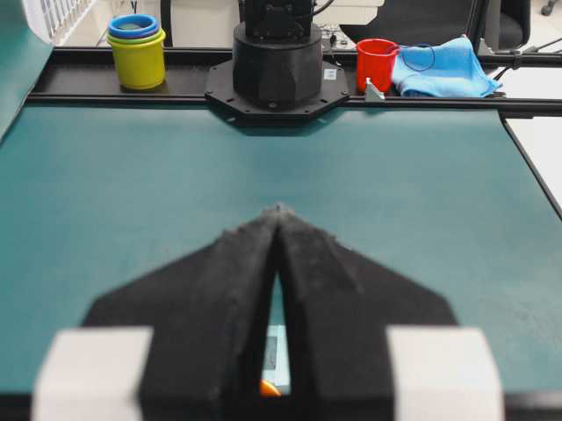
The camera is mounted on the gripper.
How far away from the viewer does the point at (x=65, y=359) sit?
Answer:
9.0 cm
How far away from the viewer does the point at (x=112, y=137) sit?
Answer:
73.0 cm
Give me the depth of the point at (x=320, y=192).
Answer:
63.0 cm
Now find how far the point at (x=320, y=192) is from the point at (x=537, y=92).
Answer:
52.3 cm
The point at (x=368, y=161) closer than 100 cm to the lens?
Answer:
Yes
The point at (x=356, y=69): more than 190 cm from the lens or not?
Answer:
No
